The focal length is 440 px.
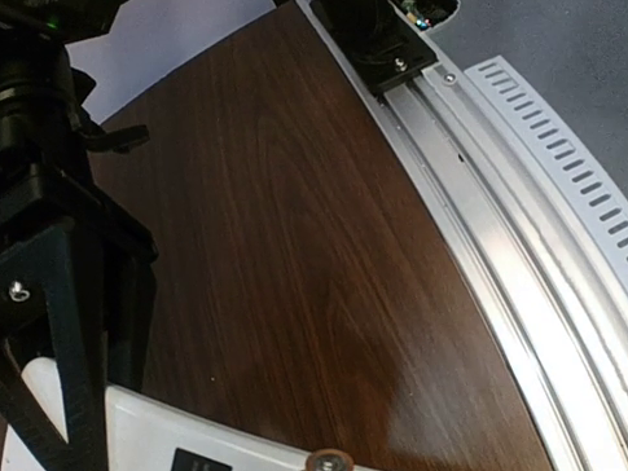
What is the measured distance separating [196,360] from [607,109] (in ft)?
1.24

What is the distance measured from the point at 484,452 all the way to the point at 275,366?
5.97 inches

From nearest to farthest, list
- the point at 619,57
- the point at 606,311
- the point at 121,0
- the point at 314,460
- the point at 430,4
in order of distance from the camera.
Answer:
the point at 314,460 → the point at 121,0 → the point at 606,311 → the point at 619,57 → the point at 430,4

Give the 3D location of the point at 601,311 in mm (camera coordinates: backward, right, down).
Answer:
(-222, 175, 43)

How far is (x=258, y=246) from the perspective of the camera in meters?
0.35

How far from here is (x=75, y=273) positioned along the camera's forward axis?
10.8cm

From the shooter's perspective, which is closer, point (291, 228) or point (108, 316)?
point (108, 316)

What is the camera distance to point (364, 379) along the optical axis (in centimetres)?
26.5

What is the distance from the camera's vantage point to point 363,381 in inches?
10.45

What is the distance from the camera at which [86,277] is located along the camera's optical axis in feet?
0.37

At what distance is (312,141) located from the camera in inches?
14.81

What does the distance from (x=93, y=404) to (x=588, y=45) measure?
423mm

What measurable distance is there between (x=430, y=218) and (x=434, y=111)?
0.10 meters

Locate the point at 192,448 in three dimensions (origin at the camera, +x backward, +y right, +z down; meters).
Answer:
(-0.104, -0.033, 0.057)

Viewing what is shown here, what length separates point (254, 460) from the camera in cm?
10.2

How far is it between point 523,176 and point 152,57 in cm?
51.8

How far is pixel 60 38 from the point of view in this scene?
0.554 ft

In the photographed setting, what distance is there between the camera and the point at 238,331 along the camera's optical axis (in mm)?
318

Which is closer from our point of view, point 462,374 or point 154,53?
point 462,374

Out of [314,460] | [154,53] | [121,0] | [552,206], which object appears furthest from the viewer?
[154,53]

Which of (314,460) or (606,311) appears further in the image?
(606,311)

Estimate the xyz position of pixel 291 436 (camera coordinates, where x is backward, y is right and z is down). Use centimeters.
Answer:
(-26.5, -1.5, 13.2)

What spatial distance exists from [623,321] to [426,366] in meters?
0.13
